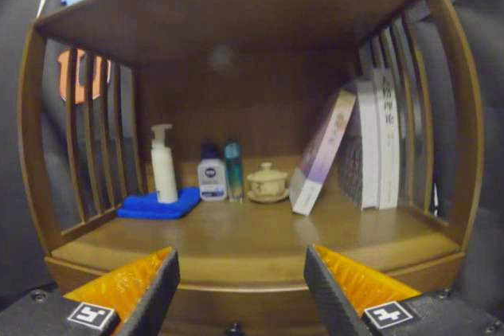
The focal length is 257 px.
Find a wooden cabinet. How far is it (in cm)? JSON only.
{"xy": [247, 9], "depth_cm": 32.1}
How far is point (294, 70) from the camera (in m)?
0.539
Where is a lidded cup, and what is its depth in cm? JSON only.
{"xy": [268, 184], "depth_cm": 48.8}
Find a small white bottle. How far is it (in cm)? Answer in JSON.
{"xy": [213, 179], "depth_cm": 54.2}
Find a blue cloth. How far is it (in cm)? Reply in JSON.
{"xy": [154, 208], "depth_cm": 44.3}
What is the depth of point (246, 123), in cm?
56.2
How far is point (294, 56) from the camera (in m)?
0.535
